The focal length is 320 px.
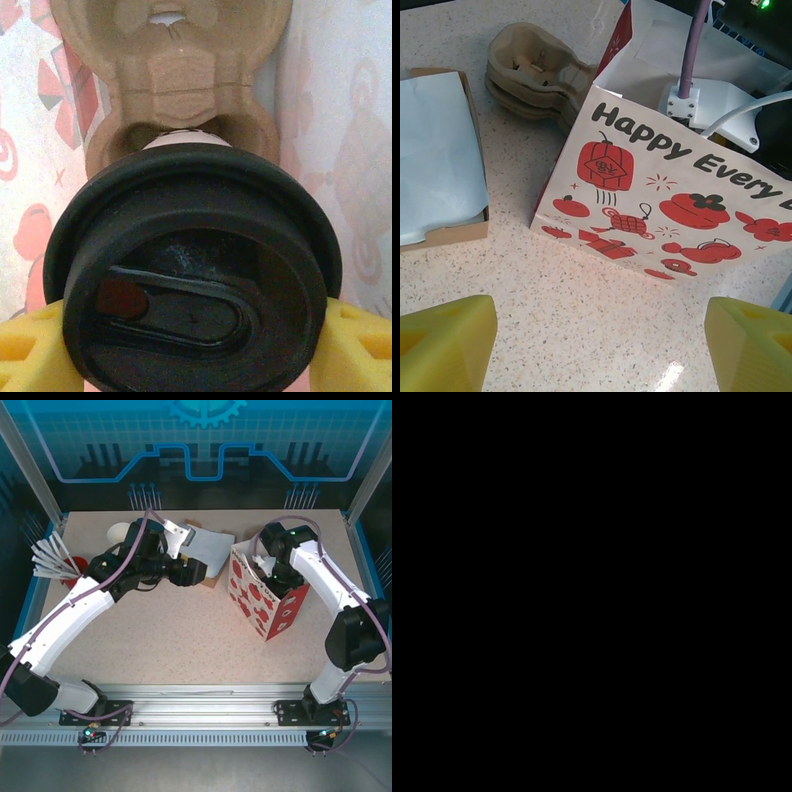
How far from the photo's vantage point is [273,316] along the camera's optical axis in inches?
3.22

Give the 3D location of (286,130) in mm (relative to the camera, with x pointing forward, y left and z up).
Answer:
(165, -46, 34)

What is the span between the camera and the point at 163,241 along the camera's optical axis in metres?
0.075

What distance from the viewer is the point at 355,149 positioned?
9.8 cm

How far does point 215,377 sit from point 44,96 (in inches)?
4.57

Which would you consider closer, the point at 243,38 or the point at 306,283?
the point at 306,283

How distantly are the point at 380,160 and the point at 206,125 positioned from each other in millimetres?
97

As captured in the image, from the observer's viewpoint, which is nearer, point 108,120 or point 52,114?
point 52,114

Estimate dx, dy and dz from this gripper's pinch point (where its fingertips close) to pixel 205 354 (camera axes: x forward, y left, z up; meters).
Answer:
(-0.007, -0.002, -0.007)

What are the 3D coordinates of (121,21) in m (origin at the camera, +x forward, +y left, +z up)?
(0.160, 0.037, 0.087)

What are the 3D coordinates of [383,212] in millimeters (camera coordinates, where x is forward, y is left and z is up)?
(86, -51, -5)

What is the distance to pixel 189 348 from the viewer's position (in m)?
0.085

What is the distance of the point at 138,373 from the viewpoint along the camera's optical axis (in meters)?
0.085

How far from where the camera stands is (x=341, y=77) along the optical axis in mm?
103

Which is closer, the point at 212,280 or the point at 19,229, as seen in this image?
the point at 212,280

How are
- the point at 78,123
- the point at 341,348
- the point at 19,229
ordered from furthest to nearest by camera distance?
1. the point at 78,123
2. the point at 19,229
3. the point at 341,348

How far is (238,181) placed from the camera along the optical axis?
0.270 ft

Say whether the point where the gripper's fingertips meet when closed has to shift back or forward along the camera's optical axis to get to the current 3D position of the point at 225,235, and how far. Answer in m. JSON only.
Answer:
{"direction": "back", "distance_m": 0.017}

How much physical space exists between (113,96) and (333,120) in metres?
0.097

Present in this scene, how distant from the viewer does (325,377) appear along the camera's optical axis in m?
0.078

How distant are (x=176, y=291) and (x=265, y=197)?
3.3 cm

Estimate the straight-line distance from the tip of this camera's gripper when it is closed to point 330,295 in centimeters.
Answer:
4.0

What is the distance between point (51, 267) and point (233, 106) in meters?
0.116

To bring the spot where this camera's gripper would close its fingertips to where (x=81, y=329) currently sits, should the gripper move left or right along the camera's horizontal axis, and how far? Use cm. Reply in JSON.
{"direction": "left", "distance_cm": 2.7}

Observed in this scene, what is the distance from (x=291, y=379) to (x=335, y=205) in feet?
0.195

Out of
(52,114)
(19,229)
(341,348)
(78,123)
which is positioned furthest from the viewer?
(78,123)

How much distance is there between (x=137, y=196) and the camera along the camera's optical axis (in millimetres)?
78
